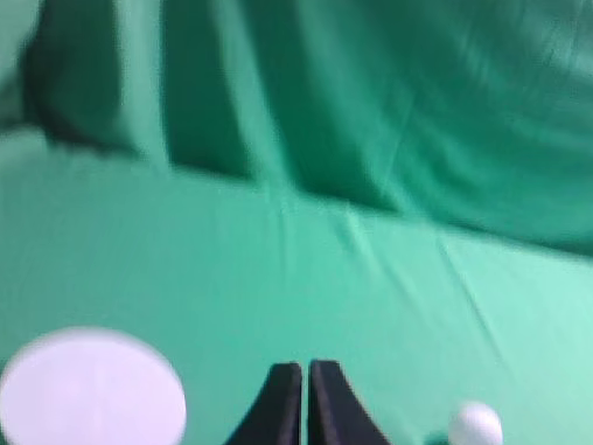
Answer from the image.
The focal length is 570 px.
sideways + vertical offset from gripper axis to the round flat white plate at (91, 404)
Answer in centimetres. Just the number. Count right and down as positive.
[-13.9, 15.5]
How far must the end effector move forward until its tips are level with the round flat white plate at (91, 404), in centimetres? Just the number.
21.5
